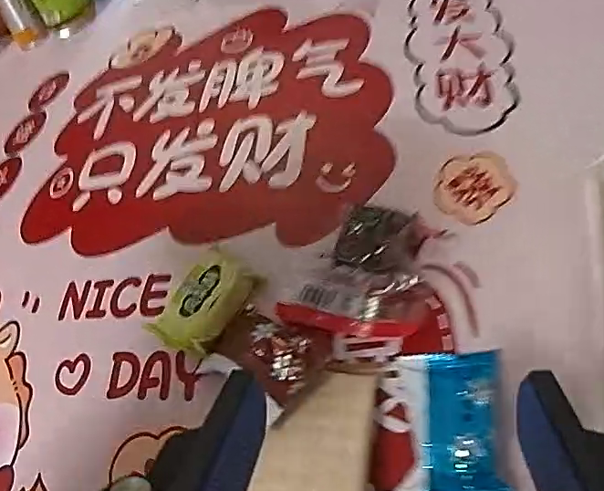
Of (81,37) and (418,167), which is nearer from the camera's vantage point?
(418,167)

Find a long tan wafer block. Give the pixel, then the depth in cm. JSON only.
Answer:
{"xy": [312, 475], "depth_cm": 23.9}

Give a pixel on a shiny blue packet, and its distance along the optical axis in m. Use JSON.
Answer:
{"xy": [467, 425], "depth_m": 0.236}

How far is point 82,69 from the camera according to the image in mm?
576

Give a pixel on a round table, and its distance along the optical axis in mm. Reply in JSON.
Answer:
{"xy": [572, 47], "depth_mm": 390}

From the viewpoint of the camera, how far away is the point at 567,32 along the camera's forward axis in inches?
15.84

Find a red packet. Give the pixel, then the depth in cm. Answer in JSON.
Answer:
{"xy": [353, 320], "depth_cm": 30.4}

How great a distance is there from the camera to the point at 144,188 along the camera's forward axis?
1.379 feet

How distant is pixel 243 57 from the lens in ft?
1.611

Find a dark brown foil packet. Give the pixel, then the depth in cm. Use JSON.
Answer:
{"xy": [280, 361], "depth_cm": 27.5}

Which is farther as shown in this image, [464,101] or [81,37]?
[81,37]

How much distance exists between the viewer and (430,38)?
43.7cm

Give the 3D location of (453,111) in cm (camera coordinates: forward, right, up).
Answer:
(38.0, 10.7, 9.6)

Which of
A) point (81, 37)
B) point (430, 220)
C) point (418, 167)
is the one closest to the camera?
point (430, 220)

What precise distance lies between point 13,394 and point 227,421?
1.033 ft

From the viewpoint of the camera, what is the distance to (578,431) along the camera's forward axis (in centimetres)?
8.8

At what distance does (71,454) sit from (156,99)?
318 mm

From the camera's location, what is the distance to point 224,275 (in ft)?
1.076

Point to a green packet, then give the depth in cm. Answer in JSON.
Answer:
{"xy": [204, 307], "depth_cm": 31.9}

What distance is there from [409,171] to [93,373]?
0.244m

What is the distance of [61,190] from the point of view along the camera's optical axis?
454 mm

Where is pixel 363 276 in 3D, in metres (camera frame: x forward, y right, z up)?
(0.313, 0.035, -0.018)

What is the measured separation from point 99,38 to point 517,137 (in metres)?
0.504
